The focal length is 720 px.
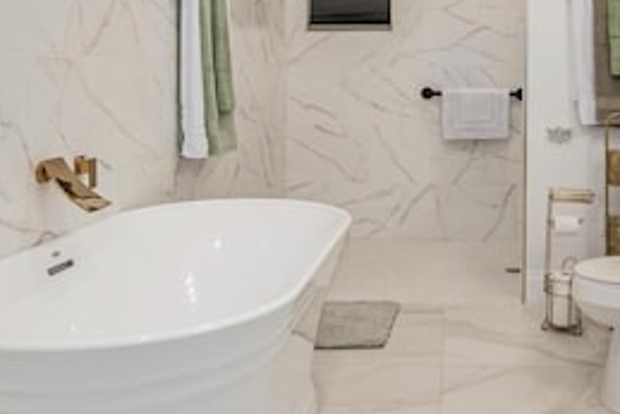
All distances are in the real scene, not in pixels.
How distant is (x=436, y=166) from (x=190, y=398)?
3.08m

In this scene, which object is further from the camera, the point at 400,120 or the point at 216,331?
the point at 400,120

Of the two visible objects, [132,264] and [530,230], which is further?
[530,230]

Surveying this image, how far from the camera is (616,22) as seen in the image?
9.00 feet

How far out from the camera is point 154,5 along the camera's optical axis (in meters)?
2.61

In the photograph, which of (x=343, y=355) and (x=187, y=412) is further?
(x=343, y=355)

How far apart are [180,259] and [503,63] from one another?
2536 millimetres

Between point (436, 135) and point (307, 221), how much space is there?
6.66 feet

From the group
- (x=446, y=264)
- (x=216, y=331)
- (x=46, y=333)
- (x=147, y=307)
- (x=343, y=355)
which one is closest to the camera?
(x=216, y=331)

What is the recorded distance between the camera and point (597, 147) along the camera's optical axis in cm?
296

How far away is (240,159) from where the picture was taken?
3652 mm

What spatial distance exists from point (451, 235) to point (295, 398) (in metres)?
2.42

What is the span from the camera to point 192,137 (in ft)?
9.16

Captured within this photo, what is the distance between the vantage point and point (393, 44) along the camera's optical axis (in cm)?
428

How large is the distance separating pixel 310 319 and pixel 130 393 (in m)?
0.79

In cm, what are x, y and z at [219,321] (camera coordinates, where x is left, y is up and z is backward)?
(15, -20, -142)

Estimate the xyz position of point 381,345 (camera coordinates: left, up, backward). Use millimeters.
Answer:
(-296, -525, -2855)

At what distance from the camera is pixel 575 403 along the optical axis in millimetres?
2266

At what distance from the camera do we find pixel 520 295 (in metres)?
3.31

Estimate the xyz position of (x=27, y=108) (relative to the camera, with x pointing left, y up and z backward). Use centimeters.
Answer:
(69, 26, -197)

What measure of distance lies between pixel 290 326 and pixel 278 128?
2.79 meters

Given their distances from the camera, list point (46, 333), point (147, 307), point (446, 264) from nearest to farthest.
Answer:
point (46, 333) → point (147, 307) → point (446, 264)

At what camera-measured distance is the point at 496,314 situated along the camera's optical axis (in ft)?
10.2
